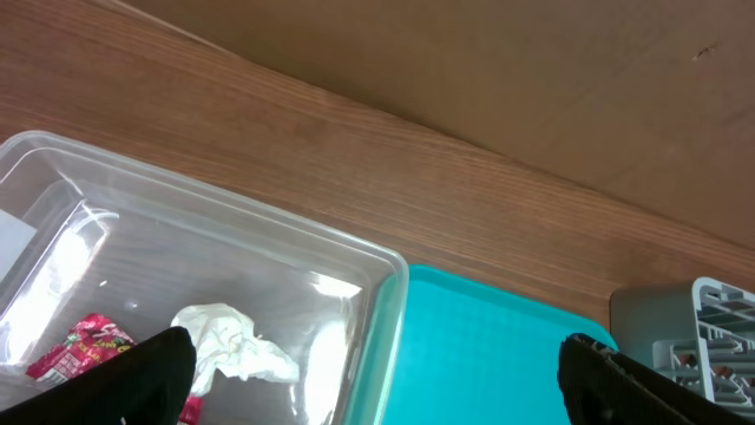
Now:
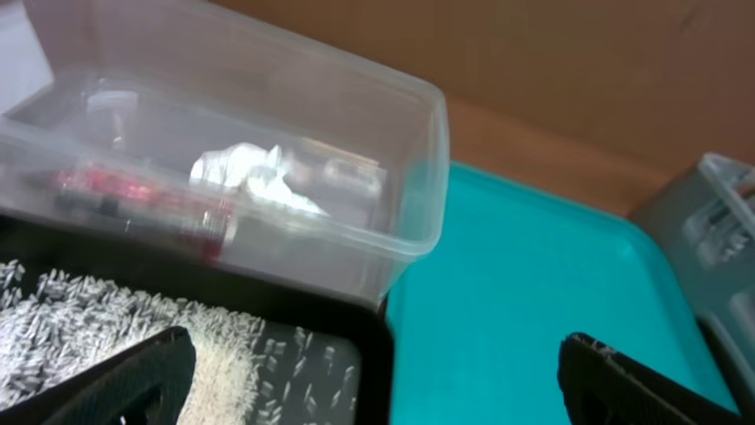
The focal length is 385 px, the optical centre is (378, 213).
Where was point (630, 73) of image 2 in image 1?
[656, 151]
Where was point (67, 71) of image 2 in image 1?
[48, 214]
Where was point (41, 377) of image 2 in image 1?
out of view
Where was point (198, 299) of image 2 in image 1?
out of view
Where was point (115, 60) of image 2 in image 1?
[92, 188]
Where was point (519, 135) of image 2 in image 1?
[519, 198]
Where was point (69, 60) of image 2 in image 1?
[47, 206]
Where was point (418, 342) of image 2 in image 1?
out of view
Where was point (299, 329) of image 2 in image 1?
out of view
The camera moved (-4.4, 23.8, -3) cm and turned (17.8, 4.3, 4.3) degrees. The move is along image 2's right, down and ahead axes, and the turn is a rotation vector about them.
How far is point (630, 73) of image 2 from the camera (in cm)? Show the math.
Same point in image 1: (656, 151)
Lens distortion: small
Without the rotation = (656, 151) rotated by (-17.8, -4.3, -4.3) degrees = (611, 253)
Parallax in y = 253 − 73 = 180 px
Pixels from centre = 253 − 213 = 40 px
Depth = (focal length × move down − pixels from centre × move ahead) ÷ parallax = (385 × 23.8 − 40 × (-3)) ÷ 180 = (9163 − (-120)) ÷ 180 = 9283 ÷ 180 = 51.6 cm
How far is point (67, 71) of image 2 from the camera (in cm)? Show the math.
Same point in image 1: (48, 214)
Lens distortion: small
Without the rotation = (48, 214) rotated by (-17.8, -4.3, -4.3) degrees = (-24, 373)
Parallax in y = 373 − 71 = 302 px
Pixels from centre = 373 − 213 = 160 px
Depth = (focal length × move down − pixels from centre × move ahead) ÷ parallax = (385 × 23.8 − 160 × (-3)) ÷ 302 = (9163 − (-480)) ÷ 302 = 9643 ÷ 302 = 31.9 cm
